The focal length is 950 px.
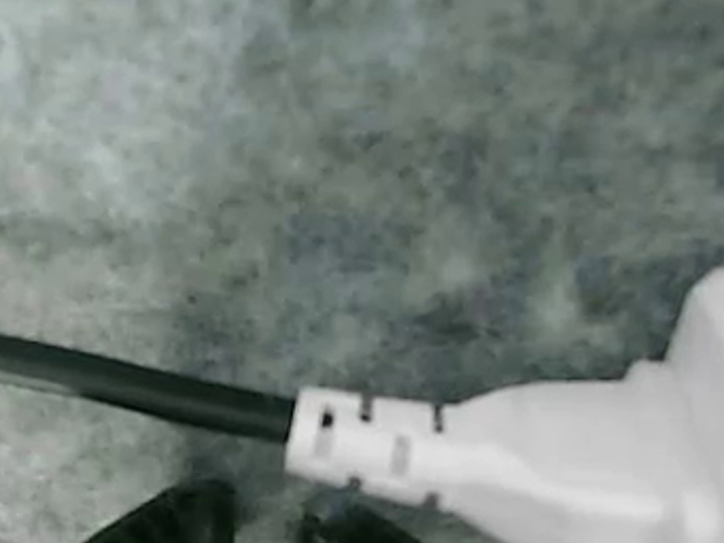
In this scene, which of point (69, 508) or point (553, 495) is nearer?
point (553, 495)

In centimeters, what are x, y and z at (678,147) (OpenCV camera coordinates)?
(2.9, -1.1, 9.1)

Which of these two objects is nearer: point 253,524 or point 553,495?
point 553,495

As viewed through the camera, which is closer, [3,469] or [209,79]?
[209,79]

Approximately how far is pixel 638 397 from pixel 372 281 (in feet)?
0.094

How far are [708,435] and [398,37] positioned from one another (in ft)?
0.150

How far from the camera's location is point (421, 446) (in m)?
0.091

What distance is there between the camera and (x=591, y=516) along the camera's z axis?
0.282ft

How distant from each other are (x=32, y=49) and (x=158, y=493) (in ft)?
0.178

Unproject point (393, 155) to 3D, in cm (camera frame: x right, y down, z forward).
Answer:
(0.3, -1.1, 9.3)

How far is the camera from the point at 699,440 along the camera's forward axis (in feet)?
0.293

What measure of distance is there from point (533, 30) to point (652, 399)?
0.037 m

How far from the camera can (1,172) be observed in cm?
9.4

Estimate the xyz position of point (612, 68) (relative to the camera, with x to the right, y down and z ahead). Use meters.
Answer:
(0.022, -0.018, 0.088)

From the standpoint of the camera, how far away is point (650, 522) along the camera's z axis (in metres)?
0.085

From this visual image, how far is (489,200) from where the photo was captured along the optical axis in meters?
0.094

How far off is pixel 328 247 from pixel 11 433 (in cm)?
4.5

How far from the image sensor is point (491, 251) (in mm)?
97

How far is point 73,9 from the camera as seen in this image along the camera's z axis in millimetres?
86

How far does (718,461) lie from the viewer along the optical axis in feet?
0.281
